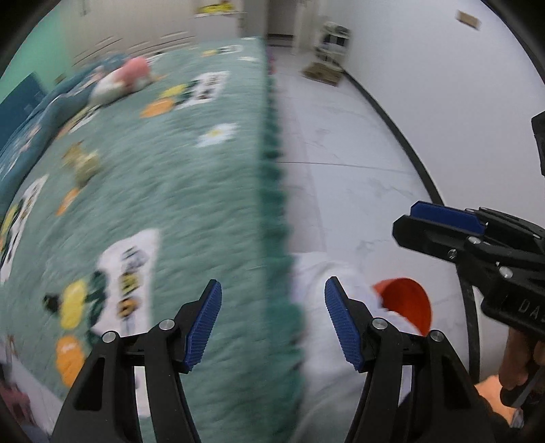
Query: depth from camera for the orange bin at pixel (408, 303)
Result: 20.5 inches.
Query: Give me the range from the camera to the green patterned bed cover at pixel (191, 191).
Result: 9.6 inches.
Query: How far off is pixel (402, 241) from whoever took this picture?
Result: 3.9 inches.
